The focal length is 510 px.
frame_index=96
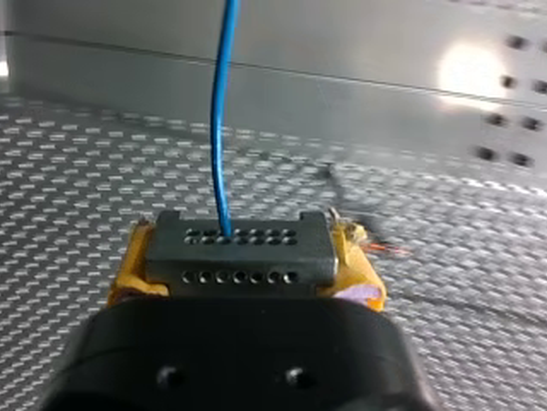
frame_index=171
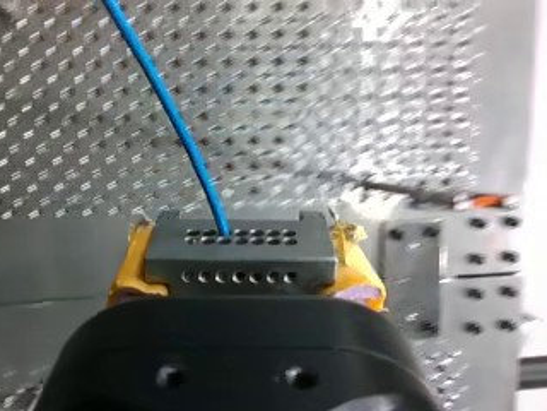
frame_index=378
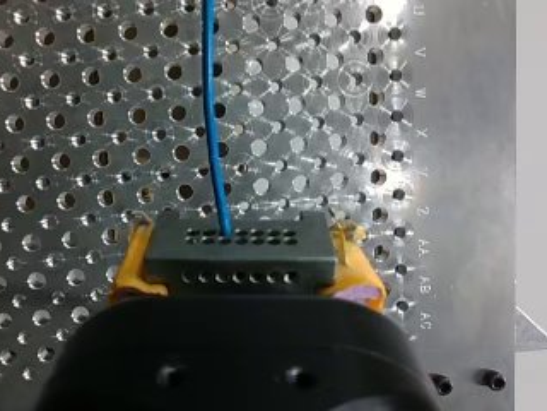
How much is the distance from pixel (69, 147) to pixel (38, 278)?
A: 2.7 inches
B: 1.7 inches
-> A
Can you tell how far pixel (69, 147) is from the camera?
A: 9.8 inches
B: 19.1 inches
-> A
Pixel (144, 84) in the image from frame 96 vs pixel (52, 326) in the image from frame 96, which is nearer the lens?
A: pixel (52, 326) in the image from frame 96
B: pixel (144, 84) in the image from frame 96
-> B
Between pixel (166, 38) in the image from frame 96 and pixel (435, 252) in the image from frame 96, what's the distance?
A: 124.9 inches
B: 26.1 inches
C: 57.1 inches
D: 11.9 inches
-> D
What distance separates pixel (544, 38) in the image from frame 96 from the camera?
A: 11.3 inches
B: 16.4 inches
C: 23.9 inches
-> B
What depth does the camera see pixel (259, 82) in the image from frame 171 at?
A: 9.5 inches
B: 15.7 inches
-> B
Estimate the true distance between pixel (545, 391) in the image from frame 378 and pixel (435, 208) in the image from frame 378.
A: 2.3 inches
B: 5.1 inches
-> B
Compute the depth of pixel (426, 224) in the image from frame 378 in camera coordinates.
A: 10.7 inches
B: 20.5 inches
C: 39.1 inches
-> A
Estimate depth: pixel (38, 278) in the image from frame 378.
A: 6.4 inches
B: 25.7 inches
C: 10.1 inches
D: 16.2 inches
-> C
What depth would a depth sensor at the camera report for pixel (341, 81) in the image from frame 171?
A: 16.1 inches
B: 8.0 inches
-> A
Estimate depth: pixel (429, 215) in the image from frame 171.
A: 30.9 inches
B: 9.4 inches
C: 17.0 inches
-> C
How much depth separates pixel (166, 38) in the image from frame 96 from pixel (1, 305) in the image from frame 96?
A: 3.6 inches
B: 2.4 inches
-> A
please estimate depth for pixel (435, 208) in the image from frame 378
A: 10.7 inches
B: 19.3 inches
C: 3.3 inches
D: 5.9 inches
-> A
